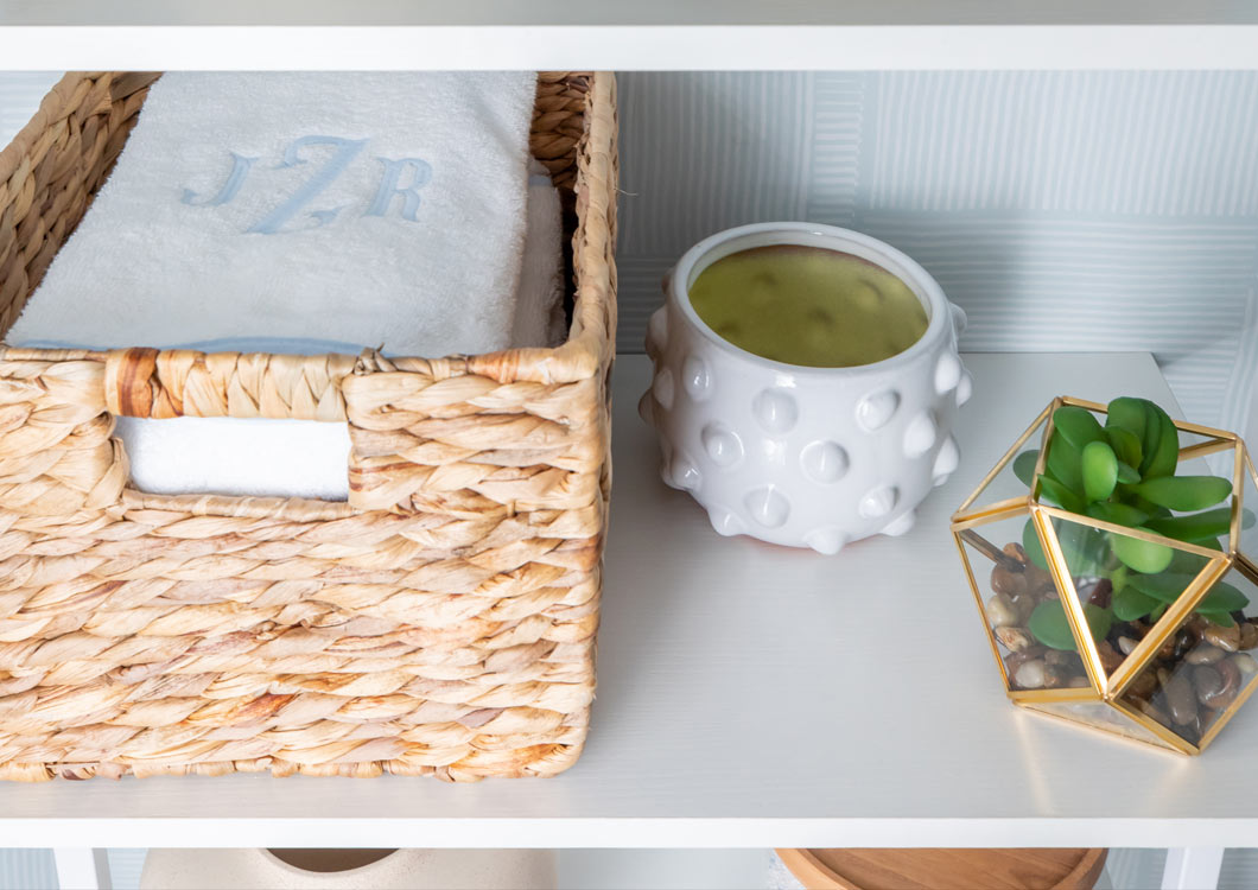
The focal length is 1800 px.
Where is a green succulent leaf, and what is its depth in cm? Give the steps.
Pixel: (1183, 491)
Edge pixels: (1130, 489), (1231, 491)
Size in the image = sqrt((1231 - 1130)^2 + (491 - 489)^2) = 101 px
Real size ≈ 3.7 cm
Depth = focal length * real size / size in the image = 1800 * 3.7 / 101 = 65.9 cm
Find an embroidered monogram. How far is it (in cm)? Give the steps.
Pixel: (323, 176)
Edge pixels: (180, 198), (432, 176)
Size in the image = sqrt((432 - 180)^2 + (198 - 176)^2) = 253 px
Real size ≈ 9.5 cm
Depth = focal length * real size / size in the image = 1800 * 9.5 / 253 = 67.6 cm
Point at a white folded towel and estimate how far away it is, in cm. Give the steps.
Pixel: (303, 218)
Edge pixels: (50, 268), (526, 182)
Size in the image = sqrt((526 - 50)^2 + (268 - 182)^2) = 484 px
Real size ≈ 17.7 cm
Depth = focal length * real size / size in the image = 1800 * 17.7 / 484 = 65.8 cm
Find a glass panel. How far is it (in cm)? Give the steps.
Pixel: (1018, 605)
Edge pixels: (988, 523), (1048, 687)
Size in the image = sqrt((1048 - 988)^2 + (687 - 523)^2) = 175 px
Real size ≈ 6.8 cm
Depth = focal length * real size / size in the image = 1800 * 6.8 / 175 = 69.9 cm
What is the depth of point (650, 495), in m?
0.784
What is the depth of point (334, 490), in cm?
59.8
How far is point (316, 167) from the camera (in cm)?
68.4
